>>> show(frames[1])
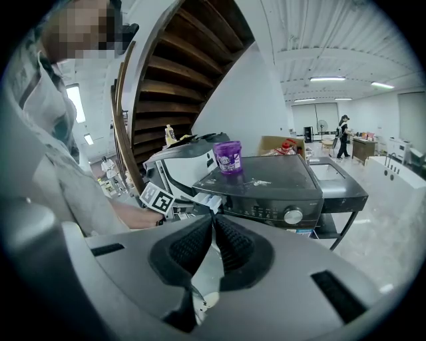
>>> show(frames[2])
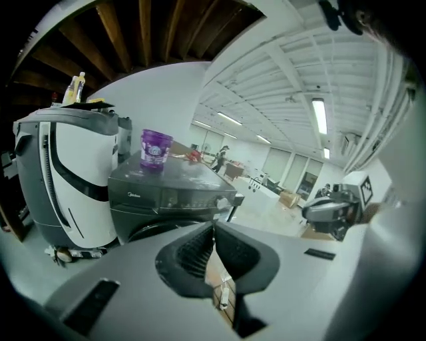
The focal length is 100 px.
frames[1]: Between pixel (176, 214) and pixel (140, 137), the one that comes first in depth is pixel (176, 214).
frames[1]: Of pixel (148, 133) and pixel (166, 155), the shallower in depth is pixel (166, 155).
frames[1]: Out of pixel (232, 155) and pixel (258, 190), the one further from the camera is pixel (232, 155).
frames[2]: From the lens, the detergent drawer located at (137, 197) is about 32 cm away.
